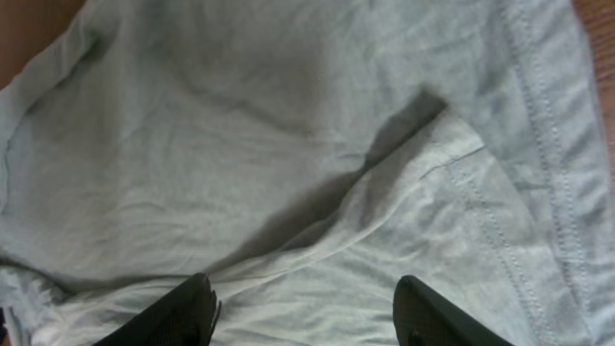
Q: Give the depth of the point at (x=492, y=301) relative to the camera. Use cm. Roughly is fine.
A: 17 cm
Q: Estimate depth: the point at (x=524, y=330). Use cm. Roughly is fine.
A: 17 cm
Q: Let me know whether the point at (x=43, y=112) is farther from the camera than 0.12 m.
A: yes
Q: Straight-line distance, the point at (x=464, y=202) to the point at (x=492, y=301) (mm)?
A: 59 mm
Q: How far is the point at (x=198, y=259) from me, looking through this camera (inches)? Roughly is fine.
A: 10 in
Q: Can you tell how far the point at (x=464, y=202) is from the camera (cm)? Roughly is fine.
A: 16 cm
